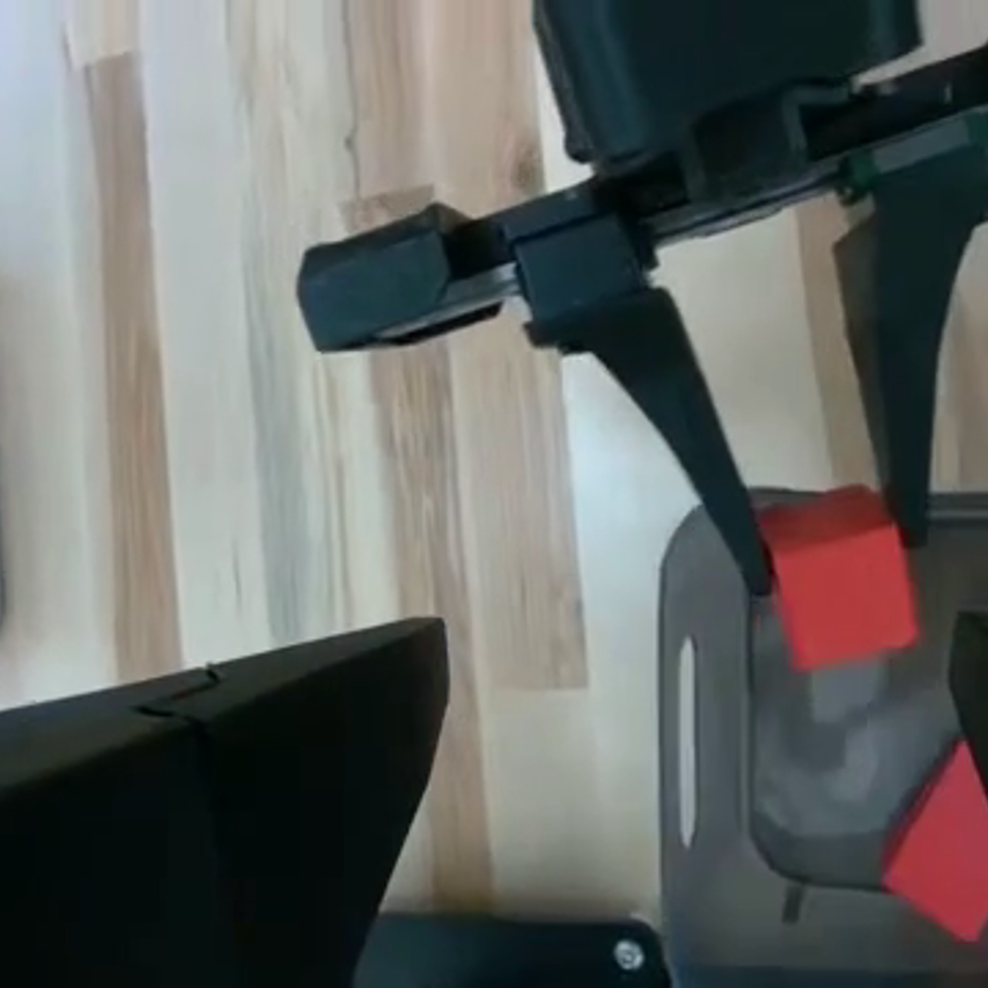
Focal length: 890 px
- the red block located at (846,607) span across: 1.2 inches
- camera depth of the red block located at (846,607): 7.9 inches
